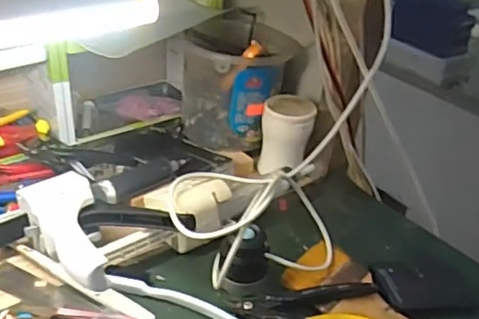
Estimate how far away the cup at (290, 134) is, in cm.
60.6
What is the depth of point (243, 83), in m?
0.581
